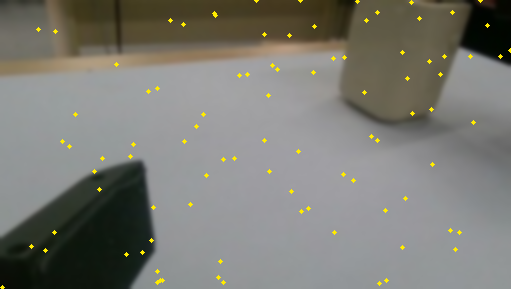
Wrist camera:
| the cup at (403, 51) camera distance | 310mm |
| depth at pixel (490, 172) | 288mm |
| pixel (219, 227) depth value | 213mm |
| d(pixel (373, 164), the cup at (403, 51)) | 100mm |
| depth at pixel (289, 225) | 219mm |
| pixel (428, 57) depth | 317mm |
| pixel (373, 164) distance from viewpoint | 285mm |
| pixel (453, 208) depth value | 245mm |
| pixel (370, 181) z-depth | 264mm |
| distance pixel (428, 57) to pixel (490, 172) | 109mm |
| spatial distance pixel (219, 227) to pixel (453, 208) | 157mm |
